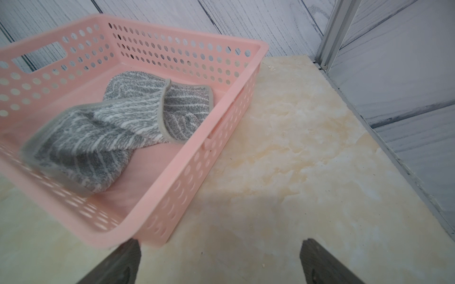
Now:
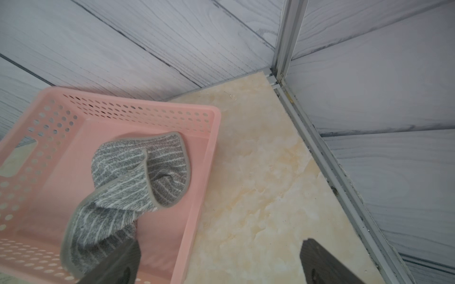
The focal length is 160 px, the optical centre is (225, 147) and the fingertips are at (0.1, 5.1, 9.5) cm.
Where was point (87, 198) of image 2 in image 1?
[87, 106]
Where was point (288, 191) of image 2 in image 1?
[334, 159]
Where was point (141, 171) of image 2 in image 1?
[157, 96]
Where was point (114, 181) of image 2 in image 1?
[123, 99]
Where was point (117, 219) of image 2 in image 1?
[109, 135]
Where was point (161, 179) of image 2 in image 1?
[177, 115]
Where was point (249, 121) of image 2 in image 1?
[288, 88]
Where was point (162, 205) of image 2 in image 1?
[170, 135]
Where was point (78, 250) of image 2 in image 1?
[50, 155]
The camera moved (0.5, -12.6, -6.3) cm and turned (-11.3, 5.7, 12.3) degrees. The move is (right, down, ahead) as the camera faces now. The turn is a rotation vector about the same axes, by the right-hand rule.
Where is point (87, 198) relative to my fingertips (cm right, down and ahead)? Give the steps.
Same point in image 1: (87, 106)
Lens distortion: small
Without the rotation = (87, 106) rotated by (11.3, -5.7, -12.3) degrees = (37, 103)
Parallax in y = 103 - 198 = -95 px
Pixels from centre = 103 - 147 = -44 px
Depth = (focal length × move down - pixels from centre × move ahead) / parallax = (160 × (-12.6) - (-44) × (-6.3)) / (-95) = (-2016 - 277.2) / (-95) = -2293.2 / (-95) = 24.1 cm
Right of the camera ≈ -20.8 cm
Down from the camera ≈ 7.3 cm
Offset = (right, down, depth) - fingertips = (-20.8, 7.3, 24.1) - (0.1, 5.1, 9.5) = (-20.9, 2.2, 14.6) cm
If I closed now, would that point be between the fingertips? no
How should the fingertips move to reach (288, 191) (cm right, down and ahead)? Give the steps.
Same point in image 1: (334, 159)
Lens distortion: small
Without the rotation = (334, 159) rotated by (11.3, -5.7, -12.3) degrees = (311, 107)
Parallax in y = 107 - 191 = -84 px
Pixels from centre = 107 - 147 = -40 px
Depth = (focal length × move down - pixels from centre × move ahead) / parallax = (160 × (-12.6) - (-40) × (-6.3)) / (-84) = (-2016 - 252) / (-84) = -2268 / (-84) = 27.0 cm
Right of the camera ≈ 10.8 cm
Down from the camera ≈ 7.0 cm
Offset = (right, down, depth) - fingertips = (10.8, 7.0, 27.0) - (0.1, 5.1, 9.5) = (10.7, 1.9, 17.5) cm
If I closed now, would that point be between the fingertips? no
